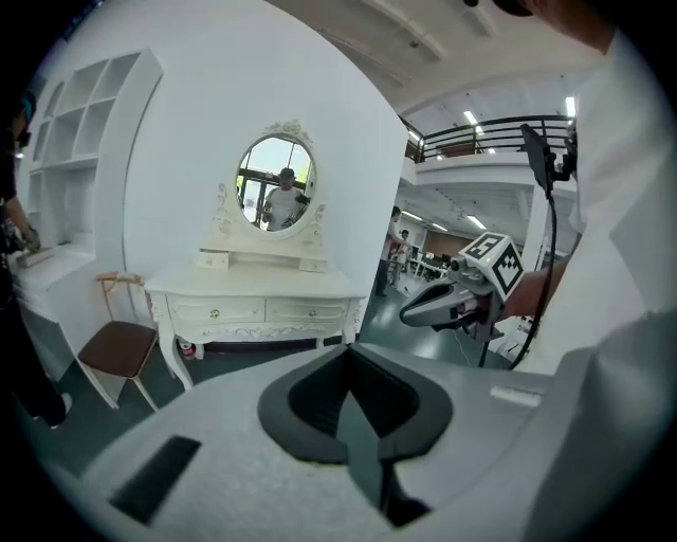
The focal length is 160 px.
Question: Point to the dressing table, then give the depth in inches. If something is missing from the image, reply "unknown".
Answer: (258, 284), 26.2 inches

